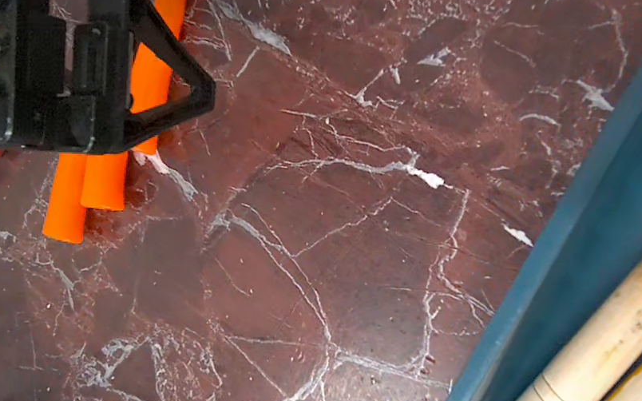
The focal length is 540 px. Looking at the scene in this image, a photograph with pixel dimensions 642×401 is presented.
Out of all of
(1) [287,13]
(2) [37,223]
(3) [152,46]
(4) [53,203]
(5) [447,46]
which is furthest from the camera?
(2) [37,223]

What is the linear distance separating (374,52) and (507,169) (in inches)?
3.64

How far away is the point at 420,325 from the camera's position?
0.274m

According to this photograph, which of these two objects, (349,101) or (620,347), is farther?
(349,101)

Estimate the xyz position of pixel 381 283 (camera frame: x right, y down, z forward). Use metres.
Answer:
(0.033, 0.042, 0.285)

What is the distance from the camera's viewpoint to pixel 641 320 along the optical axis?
20.4 cm

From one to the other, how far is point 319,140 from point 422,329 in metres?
0.112

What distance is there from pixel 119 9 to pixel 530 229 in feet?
0.646

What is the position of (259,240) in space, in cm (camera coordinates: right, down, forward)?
(-3.5, 2.3, 32.3)

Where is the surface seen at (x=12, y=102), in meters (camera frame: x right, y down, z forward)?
(-0.110, -0.032, 0.202)

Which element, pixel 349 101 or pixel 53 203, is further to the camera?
pixel 53 203

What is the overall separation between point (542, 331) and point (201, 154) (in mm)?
223

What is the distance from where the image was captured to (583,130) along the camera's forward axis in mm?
240

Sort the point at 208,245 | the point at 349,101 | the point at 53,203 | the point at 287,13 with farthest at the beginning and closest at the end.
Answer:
the point at 53,203 > the point at 208,245 > the point at 287,13 > the point at 349,101

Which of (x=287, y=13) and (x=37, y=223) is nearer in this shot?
(x=287, y=13)

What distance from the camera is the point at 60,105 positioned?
0.216 metres

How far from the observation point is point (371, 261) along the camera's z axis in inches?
11.35

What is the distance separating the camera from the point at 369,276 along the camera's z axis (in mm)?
289

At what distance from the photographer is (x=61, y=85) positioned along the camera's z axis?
216 millimetres

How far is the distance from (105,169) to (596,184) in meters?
0.296

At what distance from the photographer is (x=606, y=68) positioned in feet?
0.774

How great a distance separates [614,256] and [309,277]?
157 millimetres

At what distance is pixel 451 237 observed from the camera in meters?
0.268
